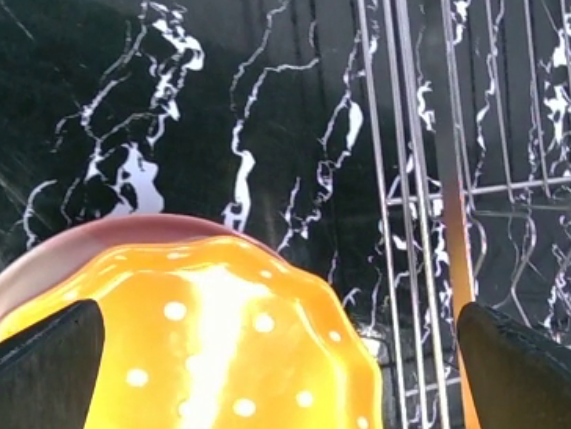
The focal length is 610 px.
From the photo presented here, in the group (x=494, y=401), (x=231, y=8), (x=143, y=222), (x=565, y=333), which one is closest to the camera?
(x=494, y=401)

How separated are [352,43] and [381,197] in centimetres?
9.1

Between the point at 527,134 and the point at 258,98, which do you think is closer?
the point at 258,98

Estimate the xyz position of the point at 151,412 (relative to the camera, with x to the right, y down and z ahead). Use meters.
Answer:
(-0.061, 0.090, 0.276)

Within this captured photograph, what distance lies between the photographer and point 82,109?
0.300 metres

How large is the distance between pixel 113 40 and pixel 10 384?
24.1 centimetres

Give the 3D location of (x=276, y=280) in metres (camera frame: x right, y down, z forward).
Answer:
(-0.004, 0.031, 0.284)

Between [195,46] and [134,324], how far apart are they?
0.147 metres

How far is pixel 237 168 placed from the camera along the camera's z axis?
0.330 m

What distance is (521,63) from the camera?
40.6cm

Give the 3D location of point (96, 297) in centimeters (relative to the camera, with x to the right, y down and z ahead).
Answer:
(-8.2, 3.6, 26.4)

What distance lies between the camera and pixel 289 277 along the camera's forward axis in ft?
0.931

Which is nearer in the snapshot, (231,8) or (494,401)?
(494,401)

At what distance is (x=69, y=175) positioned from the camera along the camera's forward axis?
0.975ft

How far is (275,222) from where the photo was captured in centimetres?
33.8

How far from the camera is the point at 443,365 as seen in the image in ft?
1.245

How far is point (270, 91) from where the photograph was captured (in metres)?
0.337

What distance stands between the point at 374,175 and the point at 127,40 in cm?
15.5

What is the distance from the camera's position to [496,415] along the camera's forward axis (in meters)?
0.120

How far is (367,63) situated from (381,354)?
0.172 m

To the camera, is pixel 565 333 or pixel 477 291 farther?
pixel 565 333

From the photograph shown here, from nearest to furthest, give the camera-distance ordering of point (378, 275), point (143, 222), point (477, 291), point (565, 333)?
1. point (143, 222)
2. point (378, 275)
3. point (477, 291)
4. point (565, 333)

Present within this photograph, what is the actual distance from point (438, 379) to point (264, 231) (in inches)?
5.86
